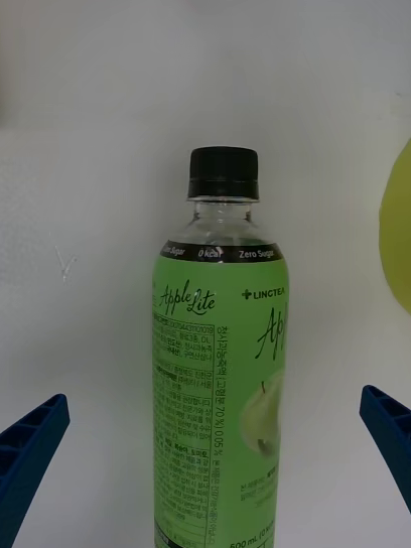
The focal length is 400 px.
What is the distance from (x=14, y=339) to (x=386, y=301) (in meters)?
0.23

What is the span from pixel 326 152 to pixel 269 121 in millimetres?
42

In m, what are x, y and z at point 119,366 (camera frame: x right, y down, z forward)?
(-0.045, 0.049, 0.208)

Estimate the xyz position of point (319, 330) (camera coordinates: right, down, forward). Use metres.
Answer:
(0.074, 0.037, 0.253)

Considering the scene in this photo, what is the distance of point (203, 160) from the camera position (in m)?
0.17

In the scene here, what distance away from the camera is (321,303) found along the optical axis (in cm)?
25.0

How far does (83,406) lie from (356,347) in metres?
0.18

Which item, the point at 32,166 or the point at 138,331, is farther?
the point at 138,331

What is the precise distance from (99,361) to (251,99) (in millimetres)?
160

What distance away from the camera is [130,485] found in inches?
8.72

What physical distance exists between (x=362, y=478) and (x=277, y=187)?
0.751 ft

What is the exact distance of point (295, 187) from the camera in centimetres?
23.0

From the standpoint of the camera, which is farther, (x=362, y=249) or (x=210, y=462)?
(x=362, y=249)

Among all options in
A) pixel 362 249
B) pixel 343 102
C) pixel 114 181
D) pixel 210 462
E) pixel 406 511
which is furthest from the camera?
pixel 406 511

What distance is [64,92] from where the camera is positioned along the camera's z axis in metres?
0.18

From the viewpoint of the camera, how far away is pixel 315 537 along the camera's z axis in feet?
0.93

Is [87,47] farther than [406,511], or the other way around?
[406,511]

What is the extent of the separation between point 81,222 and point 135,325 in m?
0.06

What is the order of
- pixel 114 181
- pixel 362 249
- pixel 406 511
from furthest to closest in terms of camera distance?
pixel 406 511, pixel 362 249, pixel 114 181

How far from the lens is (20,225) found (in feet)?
0.59

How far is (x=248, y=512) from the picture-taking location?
0.569 ft

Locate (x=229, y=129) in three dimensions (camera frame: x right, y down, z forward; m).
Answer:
(0.013, -0.076, 0.210)

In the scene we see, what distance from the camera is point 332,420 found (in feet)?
0.89
